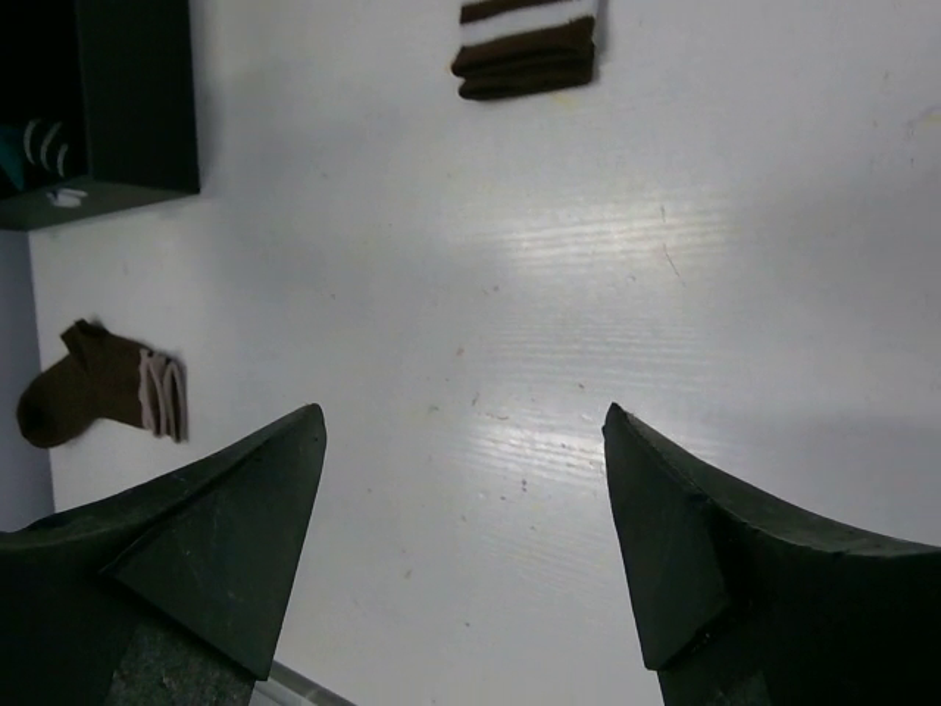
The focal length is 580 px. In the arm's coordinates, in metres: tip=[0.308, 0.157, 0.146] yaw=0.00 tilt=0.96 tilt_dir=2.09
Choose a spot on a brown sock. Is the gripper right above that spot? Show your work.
Brown sock: pixel (524, 47)
Going straight down, the gripper lands at: (650, 369)
Offset right in the image ≈ -0.055 m
Offset up in the image ≈ 0.147 m
Image right, in the arm's axes = (cos(yaw), sin(yaw)) = (cos(0.00), sin(0.00)) = (1.000, 0.000)
Image up, in the arm's axes = (-sin(yaw), cos(yaw)) = (0.000, 1.000)
Move = offset right * image right + offset up * image up = -0.055 * (1.000, 0.000) + 0.147 * (0.000, 1.000) = (-0.055, 0.147) m
Target = tip + move = (0.308, 0.157) + (-0.055, 0.147) = (0.253, 0.304) m
Length of the move = sqrt((-0.055)^2 + 0.147^2) = 0.157 m
Lined up (within 0.02 m)? 0.157 >= 0.02, so no
